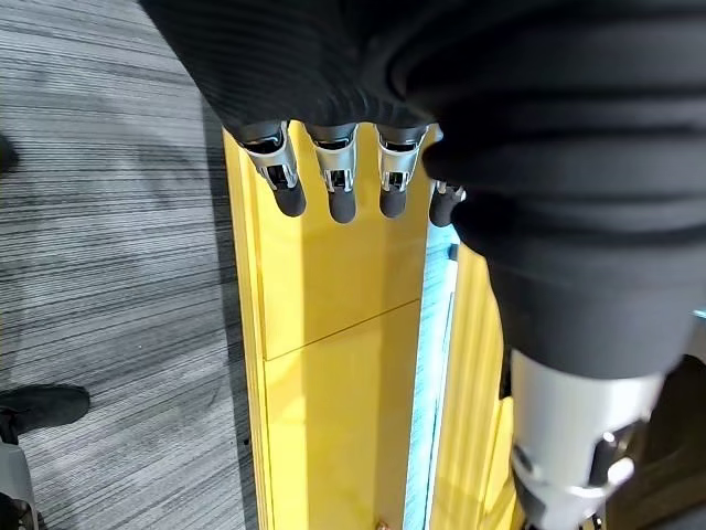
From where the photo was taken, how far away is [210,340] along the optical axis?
69.1cm

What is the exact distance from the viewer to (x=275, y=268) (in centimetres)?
55.6

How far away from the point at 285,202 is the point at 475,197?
4.96 inches

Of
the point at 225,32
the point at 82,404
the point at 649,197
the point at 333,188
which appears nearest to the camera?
the point at 649,197

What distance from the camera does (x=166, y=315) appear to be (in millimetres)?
628

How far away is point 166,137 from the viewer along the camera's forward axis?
577mm

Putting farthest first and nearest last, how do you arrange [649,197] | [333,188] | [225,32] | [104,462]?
[104,462]
[333,188]
[225,32]
[649,197]

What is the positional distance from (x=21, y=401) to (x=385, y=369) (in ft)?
2.07

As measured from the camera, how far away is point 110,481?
615 mm

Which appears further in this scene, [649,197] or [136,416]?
[136,416]

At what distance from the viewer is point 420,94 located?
0.06m

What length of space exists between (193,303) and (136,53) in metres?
0.41

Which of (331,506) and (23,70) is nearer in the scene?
(23,70)

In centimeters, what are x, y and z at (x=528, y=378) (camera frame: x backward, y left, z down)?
(-6.5, -3.2, 1.8)

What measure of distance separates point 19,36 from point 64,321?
39.2 centimetres

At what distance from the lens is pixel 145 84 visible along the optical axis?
54.3cm

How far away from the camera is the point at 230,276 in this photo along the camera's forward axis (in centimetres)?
69.6

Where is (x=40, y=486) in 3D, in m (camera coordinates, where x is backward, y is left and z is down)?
(-0.542, 0.509, 0.320)

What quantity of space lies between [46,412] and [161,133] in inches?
18.39

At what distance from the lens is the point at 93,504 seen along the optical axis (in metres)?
0.60

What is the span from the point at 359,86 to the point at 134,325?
65.9 cm

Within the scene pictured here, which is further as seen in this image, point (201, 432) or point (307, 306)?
point (201, 432)

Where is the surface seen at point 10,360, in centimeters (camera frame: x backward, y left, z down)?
(-49.5, 50.6, 10.9)
